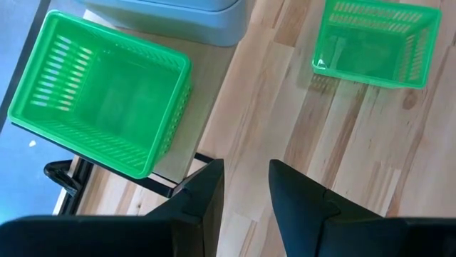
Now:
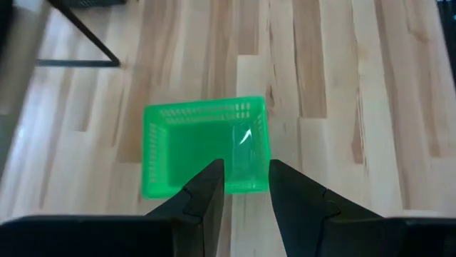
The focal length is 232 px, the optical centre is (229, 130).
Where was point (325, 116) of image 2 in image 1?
out of view
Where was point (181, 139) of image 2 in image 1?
[334, 36]
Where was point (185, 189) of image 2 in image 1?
on the gripper
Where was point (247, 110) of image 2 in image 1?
[412, 22]
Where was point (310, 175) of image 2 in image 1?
[439, 97]
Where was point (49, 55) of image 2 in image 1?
out of view
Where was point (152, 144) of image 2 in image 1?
[323, 29]
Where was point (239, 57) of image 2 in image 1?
out of view
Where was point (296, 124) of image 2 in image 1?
[444, 51]
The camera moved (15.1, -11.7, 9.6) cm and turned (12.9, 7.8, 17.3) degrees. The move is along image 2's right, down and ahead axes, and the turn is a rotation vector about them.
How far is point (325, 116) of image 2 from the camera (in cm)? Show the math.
Match in image 1: out of view, so can't triangulate
Estimated depth ~ 33.8 cm
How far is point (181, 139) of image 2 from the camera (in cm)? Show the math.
Match in image 1: (334, 36)
Lens distortion: small
With the camera's turn undone = (334, 36) rotated by (-12.9, -7.8, -17.3) degrees = (271, 75)
Disparity in x = 271 - 181 = 90 px
Pixels from centre = 271 - 229 = 42 px
Depth = (focal length * move right - pixels from centre * move ahead) / disparity = (232 * 15.1 - 42 * 9.6) / 90 = (3503.2 - 403.2) / 90 = 3100 / 90 = 34.4 cm
